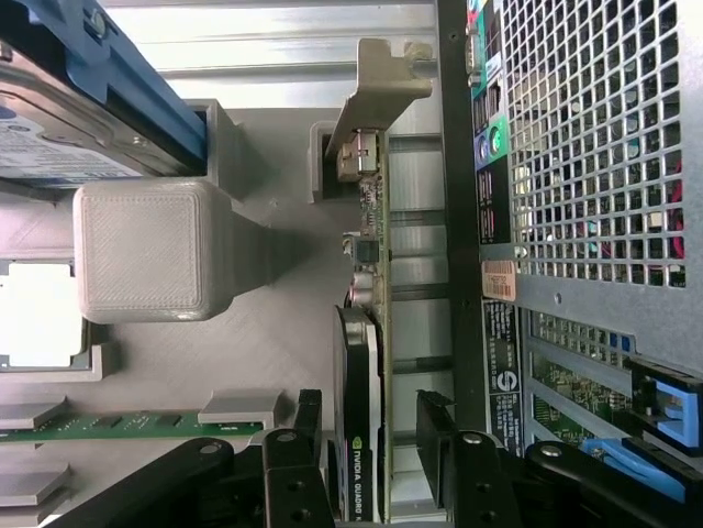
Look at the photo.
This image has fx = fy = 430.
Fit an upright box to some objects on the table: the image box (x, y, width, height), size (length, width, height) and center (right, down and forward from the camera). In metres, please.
gray plastic block: [198, 389, 84, 41], [0.037, 0.011, 0.026], [-0.054, 0.071, 0.214] m

